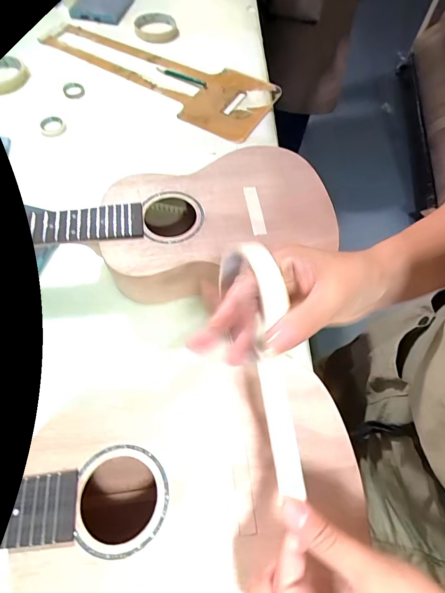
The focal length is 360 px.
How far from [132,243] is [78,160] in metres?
0.278

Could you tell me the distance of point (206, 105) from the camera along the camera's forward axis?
59.6cm

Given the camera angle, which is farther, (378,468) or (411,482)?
(378,468)

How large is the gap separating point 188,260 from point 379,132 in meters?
1.638

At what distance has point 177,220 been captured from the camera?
492 millimetres

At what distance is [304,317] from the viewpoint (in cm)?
22.1

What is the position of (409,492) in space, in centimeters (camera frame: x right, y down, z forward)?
(17.4, 18.3, 33.4)

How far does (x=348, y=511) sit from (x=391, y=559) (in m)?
0.082

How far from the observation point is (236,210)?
419 mm

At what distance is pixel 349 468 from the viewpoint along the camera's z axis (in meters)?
0.286

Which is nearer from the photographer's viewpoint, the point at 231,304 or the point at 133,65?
the point at 231,304

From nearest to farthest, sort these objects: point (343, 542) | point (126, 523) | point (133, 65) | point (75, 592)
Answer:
point (343, 542) → point (75, 592) → point (126, 523) → point (133, 65)

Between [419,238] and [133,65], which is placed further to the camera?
[133,65]

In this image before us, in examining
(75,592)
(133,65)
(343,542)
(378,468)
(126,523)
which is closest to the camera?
(343,542)

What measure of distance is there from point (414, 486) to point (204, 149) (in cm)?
51.1

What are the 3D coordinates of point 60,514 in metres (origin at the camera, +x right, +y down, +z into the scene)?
(-0.121, 0.162, 0.268)

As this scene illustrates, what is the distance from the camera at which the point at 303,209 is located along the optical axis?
41.3cm

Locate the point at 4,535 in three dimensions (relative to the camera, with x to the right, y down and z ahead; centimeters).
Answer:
(-15.8, 17.4, 26.0)

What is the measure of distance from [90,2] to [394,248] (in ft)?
2.744

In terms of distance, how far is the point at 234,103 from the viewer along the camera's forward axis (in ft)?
1.976

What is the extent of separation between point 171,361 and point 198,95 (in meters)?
0.467

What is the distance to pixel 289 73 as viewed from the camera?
3.104ft

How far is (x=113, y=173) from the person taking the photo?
1.920ft
